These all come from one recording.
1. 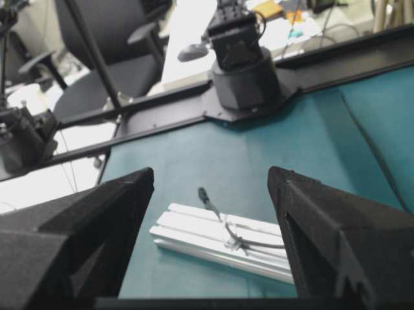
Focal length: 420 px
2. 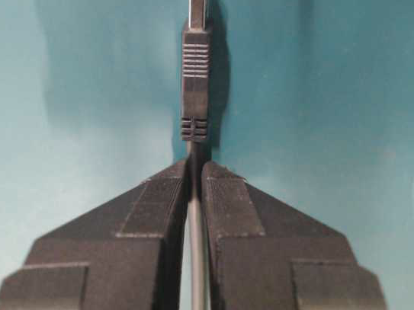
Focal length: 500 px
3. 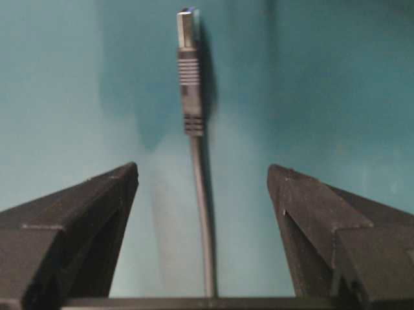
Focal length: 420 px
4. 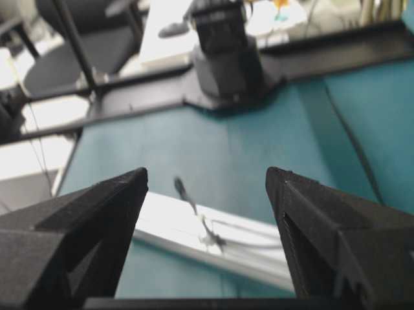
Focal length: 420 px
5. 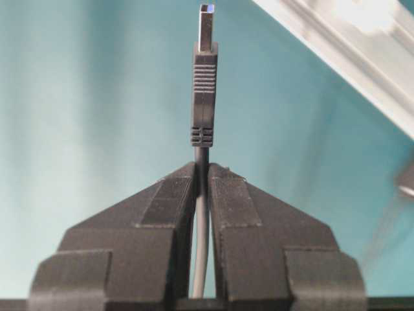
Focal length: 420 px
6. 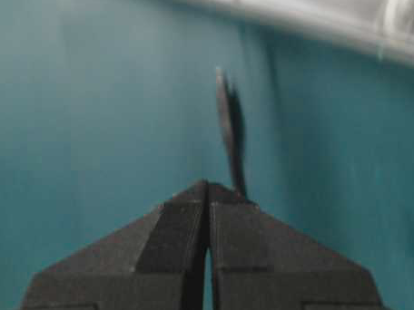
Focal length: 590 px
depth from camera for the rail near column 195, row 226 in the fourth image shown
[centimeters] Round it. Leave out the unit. 54
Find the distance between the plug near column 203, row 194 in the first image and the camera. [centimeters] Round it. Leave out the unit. 64
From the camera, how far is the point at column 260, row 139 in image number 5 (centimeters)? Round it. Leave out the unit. 36
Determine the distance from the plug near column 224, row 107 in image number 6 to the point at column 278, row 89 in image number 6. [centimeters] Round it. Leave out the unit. 4
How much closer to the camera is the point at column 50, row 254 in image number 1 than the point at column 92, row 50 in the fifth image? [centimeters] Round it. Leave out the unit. 25
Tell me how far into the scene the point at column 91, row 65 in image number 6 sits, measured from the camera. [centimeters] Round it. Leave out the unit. 42
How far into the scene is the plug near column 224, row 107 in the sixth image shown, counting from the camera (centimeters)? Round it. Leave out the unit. 38
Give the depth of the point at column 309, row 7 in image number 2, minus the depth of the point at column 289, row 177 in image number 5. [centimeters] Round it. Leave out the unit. -25
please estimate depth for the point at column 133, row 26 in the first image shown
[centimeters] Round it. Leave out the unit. 185
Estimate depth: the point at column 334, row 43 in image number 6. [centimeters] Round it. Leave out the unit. 37
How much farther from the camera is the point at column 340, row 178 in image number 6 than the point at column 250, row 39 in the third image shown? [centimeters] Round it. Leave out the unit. 20
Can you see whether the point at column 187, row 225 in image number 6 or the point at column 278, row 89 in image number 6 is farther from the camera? point at column 278, row 89 in image number 6
